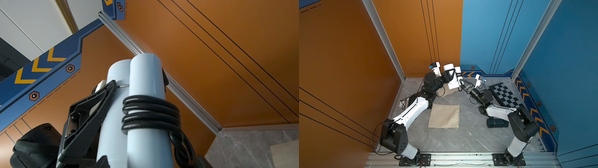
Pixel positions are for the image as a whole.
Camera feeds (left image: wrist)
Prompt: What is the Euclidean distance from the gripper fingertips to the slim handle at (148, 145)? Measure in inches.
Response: Looks like 0.7 in.

